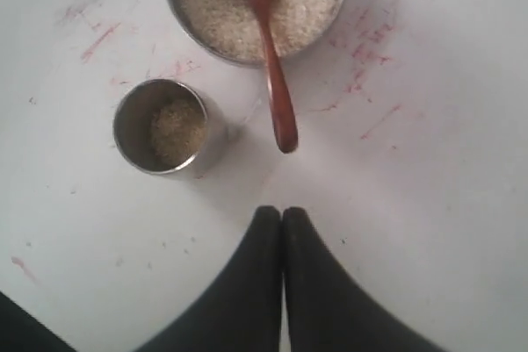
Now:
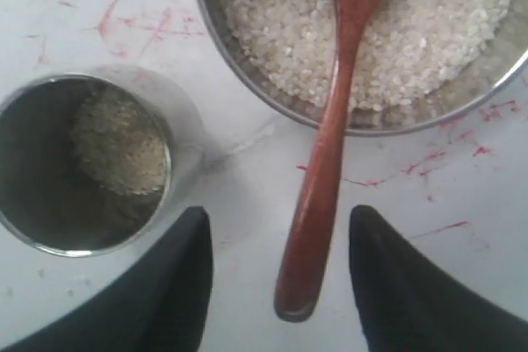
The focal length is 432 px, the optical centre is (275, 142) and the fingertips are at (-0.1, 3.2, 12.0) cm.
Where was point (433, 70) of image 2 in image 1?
[316, 19]
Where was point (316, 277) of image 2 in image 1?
[293, 126]
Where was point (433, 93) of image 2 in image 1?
[322, 30]
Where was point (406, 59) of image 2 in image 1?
[300, 20]
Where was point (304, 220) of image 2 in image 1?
[273, 98]
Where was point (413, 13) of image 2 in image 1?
out of view
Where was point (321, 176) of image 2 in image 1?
[273, 77]
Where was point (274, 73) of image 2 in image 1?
[238, 55]
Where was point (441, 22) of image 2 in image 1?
out of view
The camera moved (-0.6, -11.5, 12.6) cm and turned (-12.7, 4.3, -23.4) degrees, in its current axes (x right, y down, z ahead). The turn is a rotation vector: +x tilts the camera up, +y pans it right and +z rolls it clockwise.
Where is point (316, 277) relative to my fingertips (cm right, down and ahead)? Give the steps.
Match in image 1: (293, 126)
Lens distortion: small
Without the rotation = (293, 126) rotated by (12.7, -4.3, 23.4) degrees = (286, 33)
Disparity in y = 33 - 277 = -244 px
Pixels from centre = 33 - 142 = -109 px
Depth = (focal length * move down - pixels from centre * move ahead) / disparity = (432 * (-11.5) - (-109) * 12.6) / (-244) = (-4968 - (-1373.4)) / (-244) = -3594.6 / (-244) = 14.7 cm
Right of the camera = (x - centre x) * depth / focal length = (316 - 275) * 14.7 / 432 = 1.4 cm
Down from the camera = (y - centre y) * depth / focal length = (277 - 142) * 14.7 / 432 = 4.6 cm
Offset = (right, down, depth) - fingertips = (1.4, 4.6, 14.7) - (-0.1, 3.2, 12.0) = (1.5, 1.4, 2.7) cm
Between the fingers? no
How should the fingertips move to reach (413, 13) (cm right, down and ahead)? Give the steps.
Match in image 1: out of view, so can't triangulate
Depth ~ 19.0 cm
Right of the camera = (x - centre x) * depth / focal length = (413 - 275) * 19.0 / 432 = 6.1 cm
Down from the camera = (y - centre y) * depth / focal length = (13 - 142) * 19.0 / 432 = -5.7 cm
Offset = (right, down, depth) - fingertips = (6.1, -5.7, 19.0) - (-0.1, 3.2, 12.0) = (6.2, -8.9, 7.0) cm
Between the fingers? no
